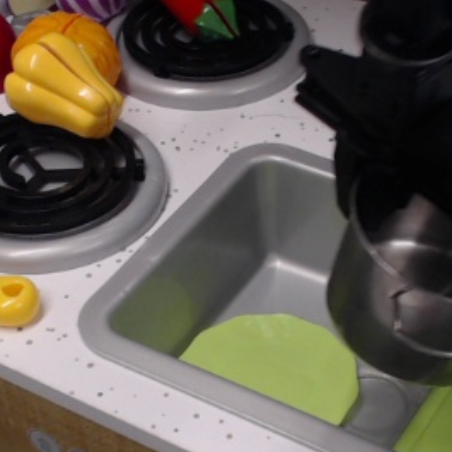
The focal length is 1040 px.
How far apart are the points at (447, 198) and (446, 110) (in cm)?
3.7
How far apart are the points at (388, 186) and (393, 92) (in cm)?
4.8
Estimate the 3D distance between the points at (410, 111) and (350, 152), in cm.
4.4
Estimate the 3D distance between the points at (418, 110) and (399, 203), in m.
0.049
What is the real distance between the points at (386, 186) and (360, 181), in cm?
2.9
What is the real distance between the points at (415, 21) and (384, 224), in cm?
11.0
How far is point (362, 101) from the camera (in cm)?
42.4
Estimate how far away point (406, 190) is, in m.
0.440
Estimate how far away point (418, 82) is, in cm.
39.5
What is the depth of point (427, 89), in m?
0.404
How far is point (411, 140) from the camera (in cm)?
42.0
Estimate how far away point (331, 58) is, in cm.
44.4
